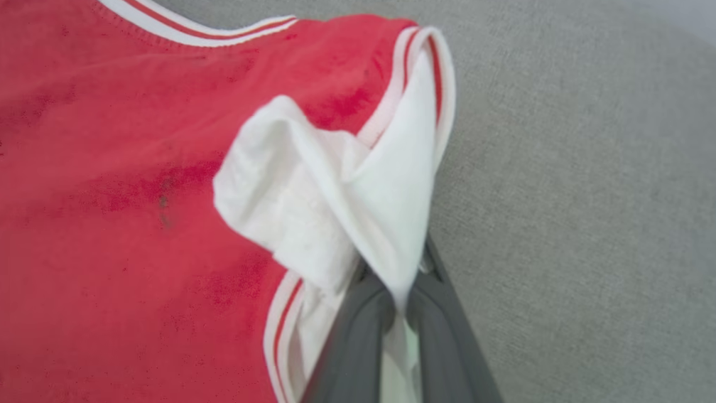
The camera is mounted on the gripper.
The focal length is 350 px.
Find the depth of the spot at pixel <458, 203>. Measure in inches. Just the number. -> 7.7
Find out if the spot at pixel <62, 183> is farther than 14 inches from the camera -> No.
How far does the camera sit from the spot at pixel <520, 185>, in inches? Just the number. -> 7.8
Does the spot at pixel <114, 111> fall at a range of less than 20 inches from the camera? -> Yes.
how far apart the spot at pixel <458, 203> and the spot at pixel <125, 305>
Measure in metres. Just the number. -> 0.187
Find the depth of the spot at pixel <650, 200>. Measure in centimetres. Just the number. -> 19.8
